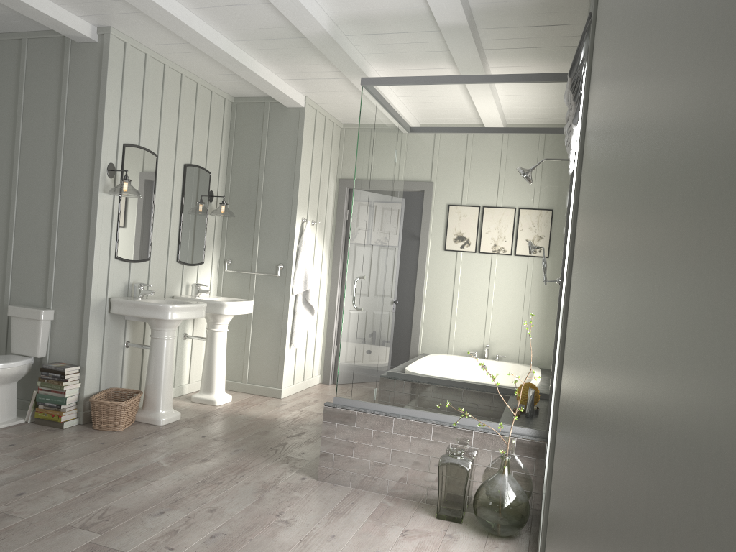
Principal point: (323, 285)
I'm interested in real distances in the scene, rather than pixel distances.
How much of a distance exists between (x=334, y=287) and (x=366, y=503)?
3527 millimetres

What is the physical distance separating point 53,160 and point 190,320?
5.99 ft

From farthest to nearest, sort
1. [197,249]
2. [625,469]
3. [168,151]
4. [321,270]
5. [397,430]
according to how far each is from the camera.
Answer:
[321,270], [197,249], [168,151], [397,430], [625,469]

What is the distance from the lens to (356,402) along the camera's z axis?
367cm

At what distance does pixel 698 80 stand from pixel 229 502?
11.0ft

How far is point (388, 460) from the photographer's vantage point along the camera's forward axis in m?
3.58

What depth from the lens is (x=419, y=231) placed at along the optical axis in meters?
3.56

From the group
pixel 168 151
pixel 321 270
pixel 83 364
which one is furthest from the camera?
pixel 321 270

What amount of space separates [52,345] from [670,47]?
4.82 metres

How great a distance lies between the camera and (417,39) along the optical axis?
163 inches

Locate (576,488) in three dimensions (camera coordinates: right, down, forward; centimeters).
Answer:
(27, 21, 67)

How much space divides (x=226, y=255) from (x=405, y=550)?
148 inches

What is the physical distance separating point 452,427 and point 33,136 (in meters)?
3.58

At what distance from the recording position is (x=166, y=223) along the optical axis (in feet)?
17.1

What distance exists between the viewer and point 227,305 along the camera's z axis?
522cm

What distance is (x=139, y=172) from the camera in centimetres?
481

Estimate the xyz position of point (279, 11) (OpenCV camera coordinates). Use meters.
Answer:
(-0.25, -1.57, 3.62)

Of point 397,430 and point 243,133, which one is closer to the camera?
point 397,430

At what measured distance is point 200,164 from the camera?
18.5 feet

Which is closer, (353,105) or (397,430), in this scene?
(397,430)

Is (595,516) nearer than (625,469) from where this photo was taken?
No

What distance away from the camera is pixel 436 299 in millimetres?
3528

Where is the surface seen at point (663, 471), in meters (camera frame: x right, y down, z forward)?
(0.11, 0.06, 0.21)
